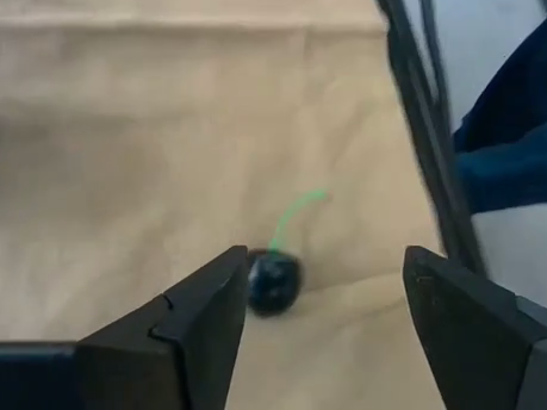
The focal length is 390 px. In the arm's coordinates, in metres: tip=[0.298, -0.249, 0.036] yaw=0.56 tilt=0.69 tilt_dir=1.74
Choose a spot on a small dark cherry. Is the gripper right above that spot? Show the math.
Small dark cherry: at (271, 283)
Where the gripper would land: (300, 275)
Gap right in the image ≈ -0.010 m
Gap up in the image ≈ -0.003 m
Image right, in the arm's axes = (cos(yaw), sin(yaw)) = (cos(0.56), sin(0.56)) = (0.847, 0.531)
Image up, in the arm's axes = (-sin(yaw), cos(yaw)) = (-0.531, 0.847)
Move = gap right × image right + gap up × image up = -0.010 × (0.847, 0.531) + (-0.003) × (-0.531, 0.847) = (-0.007, -0.008) m
Target = tip + move = (0.298, -0.249) + (-0.007, -0.008) = (0.291, -0.257) m
Distance to move = √((-0.007)² + (-0.008)²) = 0.011 m
Lined up (within 0.02 m)? 0.011 < 0.02, so yes
